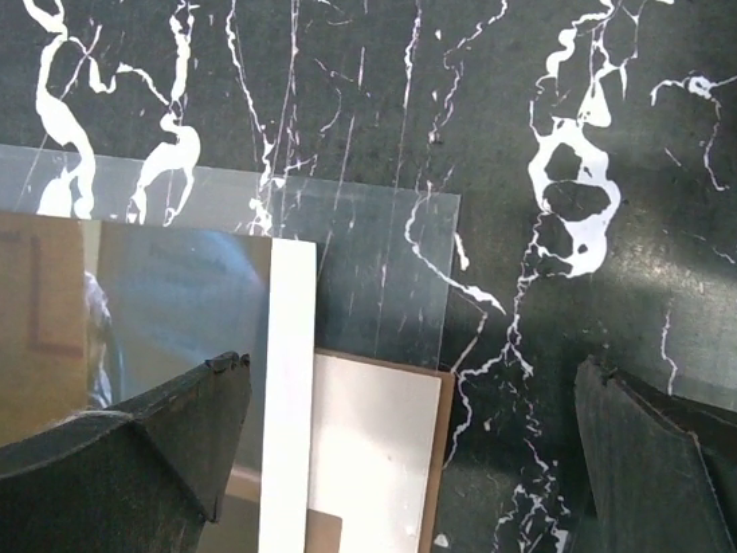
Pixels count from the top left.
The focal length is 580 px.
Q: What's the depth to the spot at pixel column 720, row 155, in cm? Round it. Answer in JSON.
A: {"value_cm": 14}
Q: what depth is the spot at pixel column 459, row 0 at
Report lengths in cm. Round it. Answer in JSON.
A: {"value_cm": 17}
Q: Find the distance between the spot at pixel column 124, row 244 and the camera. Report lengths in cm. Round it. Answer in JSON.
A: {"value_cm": 20}
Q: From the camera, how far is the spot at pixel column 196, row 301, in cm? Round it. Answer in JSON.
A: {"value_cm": 19}
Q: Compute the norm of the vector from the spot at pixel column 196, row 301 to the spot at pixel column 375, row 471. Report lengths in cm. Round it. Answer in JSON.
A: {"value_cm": 8}
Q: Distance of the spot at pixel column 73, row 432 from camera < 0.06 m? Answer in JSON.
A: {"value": false}
